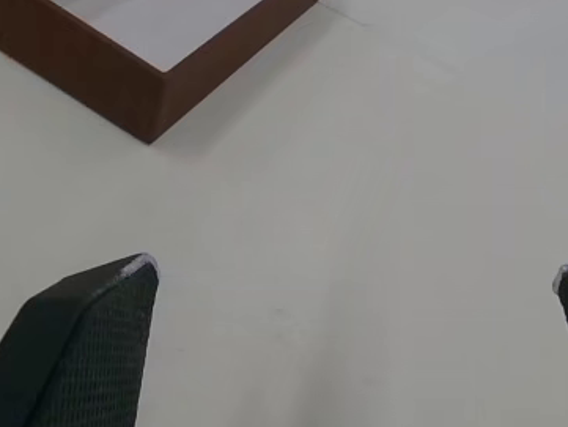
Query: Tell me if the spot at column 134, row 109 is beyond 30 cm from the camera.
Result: No
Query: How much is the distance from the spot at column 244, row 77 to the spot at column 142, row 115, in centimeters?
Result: 5.9 cm
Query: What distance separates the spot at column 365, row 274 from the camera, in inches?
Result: 7.7 in
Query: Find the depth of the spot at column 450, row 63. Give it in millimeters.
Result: 309 mm
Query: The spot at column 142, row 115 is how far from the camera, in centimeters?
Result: 19.5 cm
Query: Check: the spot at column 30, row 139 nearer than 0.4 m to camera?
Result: Yes
